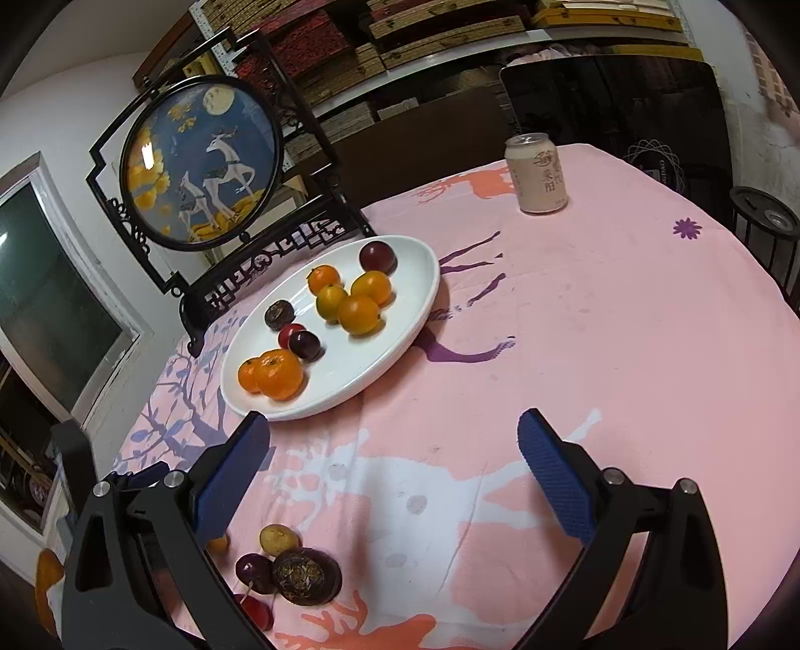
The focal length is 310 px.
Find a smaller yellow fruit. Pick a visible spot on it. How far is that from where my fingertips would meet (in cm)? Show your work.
Where the fingertips would meet: at (398, 411), depth ≈ 12.9 cm
Smaller yellow fruit: at (329, 299), depth ≈ 30.5 cm
Forward = object depth − fingertip depth = 30.5 − 12.9 = 17.6 cm
Right of the fingertips ≈ -6.8 cm
Down from the fingertips ≈ -6.4 cm
Distance = √(forward² + right² + down²) = √(17.6² + (-6.8)² + (-6.4)²) = 19.9 cm
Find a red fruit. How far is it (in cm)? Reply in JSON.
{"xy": [287, 330], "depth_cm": 30.1}
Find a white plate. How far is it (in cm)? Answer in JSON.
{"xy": [351, 362], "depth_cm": 26.7}
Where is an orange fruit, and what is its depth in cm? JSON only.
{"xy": [279, 371], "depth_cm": 24.9}
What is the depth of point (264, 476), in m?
0.217
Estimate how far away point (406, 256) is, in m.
0.336
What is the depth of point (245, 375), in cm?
27.5
